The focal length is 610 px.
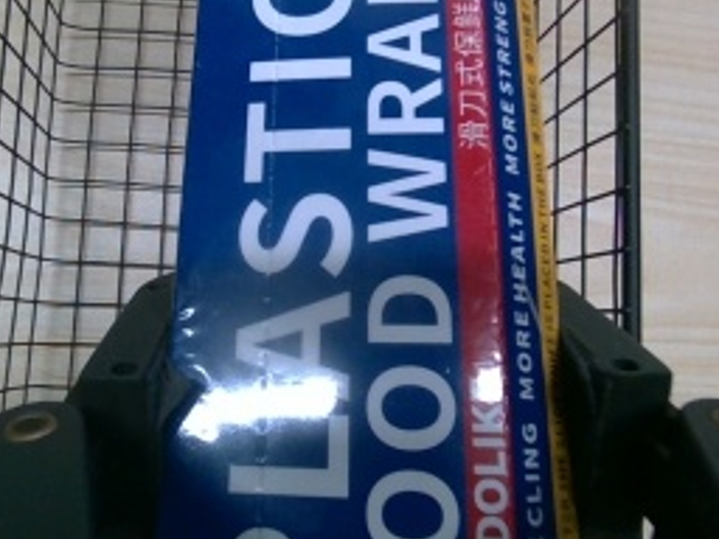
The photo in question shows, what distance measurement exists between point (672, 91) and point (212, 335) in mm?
214

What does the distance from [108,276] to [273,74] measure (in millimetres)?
126

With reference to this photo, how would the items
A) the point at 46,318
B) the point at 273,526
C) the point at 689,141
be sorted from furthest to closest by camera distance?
the point at 689,141 > the point at 46,318 > the point at 273,526

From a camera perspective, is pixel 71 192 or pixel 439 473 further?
pixel 71 192

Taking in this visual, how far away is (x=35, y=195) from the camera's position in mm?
185

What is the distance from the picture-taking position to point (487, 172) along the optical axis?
0.277ft

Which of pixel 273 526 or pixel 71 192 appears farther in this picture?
pixel 71 192

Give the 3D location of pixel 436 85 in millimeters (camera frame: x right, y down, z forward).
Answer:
(10, -26, 87)

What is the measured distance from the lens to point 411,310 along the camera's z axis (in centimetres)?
7.9

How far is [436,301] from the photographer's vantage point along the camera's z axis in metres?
0.079

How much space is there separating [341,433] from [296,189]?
0.033m

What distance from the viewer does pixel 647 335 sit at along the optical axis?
220 mm

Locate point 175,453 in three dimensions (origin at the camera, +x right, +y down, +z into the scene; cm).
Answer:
(-2.3, 2.3, 7.3)

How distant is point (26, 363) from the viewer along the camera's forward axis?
182 millimetres

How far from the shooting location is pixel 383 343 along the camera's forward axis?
0.255 feet

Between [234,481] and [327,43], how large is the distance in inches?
2.41

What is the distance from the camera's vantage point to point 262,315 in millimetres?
78

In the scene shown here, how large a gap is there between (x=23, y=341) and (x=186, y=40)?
11.2cm

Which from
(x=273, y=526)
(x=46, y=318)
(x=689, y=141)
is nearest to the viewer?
(x=273, y=526)

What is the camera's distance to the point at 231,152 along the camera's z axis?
0.084 m

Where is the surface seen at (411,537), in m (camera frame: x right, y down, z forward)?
(0.006, 0.031, 0.071)

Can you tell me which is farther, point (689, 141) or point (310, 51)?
point (689, 141)

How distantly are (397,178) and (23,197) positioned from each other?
5.95 inches
